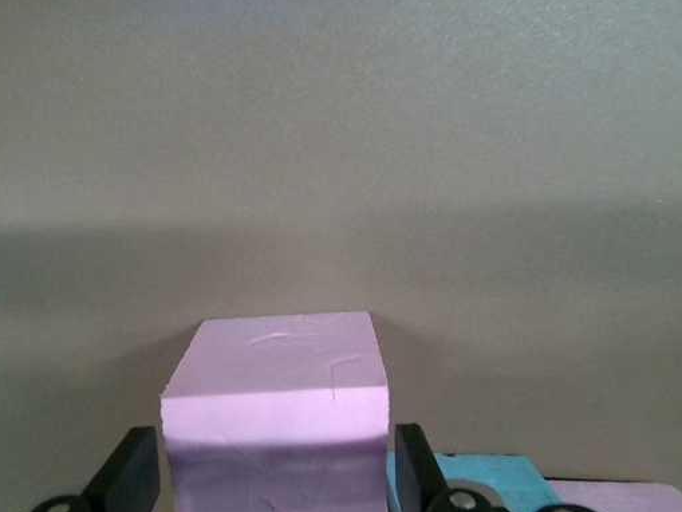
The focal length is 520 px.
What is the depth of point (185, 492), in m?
0.147
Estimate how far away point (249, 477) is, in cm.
14.6
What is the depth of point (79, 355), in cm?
20.2
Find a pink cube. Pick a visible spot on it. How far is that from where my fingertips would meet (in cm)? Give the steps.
Where the fingertips would meet: at (277, 440), depth ≈ 16.4 cm
Pink cube: at (276, 400), depth ≈ 14.0 cm
Ahead = object depth − fingertip depth = 14.0 − 16.4 = -2.4 cm
Right of the fingertips ≈ 0.2 cm
Down from the fingertips ≈ -2.0 cm
Total distance = √(ahead² + right² + down²) = √((-2.4)² + 0.2² + (-2.0)²) = 3.1 cm
